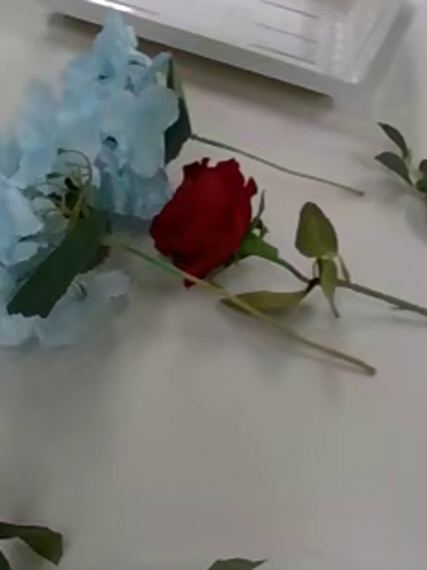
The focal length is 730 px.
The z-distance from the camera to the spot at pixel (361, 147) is 29 in.
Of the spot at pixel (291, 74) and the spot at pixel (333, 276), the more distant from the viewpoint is the spot at pixel (291, 74).
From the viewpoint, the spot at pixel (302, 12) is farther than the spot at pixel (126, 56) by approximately 14 in.
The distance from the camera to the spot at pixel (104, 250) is 20 in.
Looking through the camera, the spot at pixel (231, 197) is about 20 in away.
